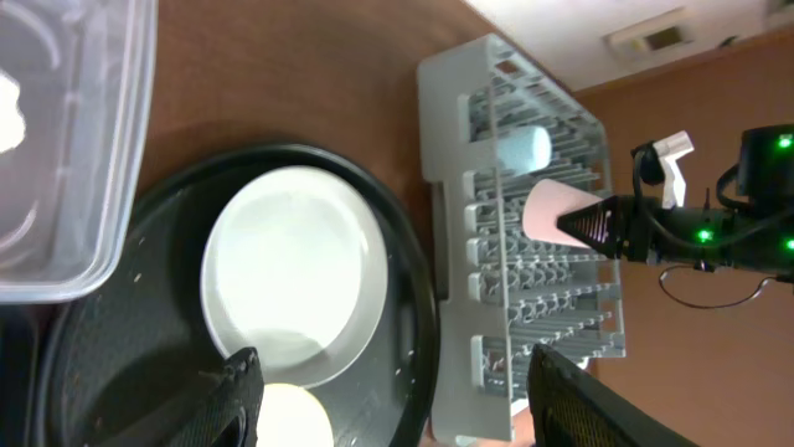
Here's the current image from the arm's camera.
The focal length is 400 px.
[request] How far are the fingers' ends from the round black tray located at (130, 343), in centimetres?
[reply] 24.6 centimetres
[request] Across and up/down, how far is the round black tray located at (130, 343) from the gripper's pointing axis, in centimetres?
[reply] left by 17.5 centimetres, down by 11.3 centimetres
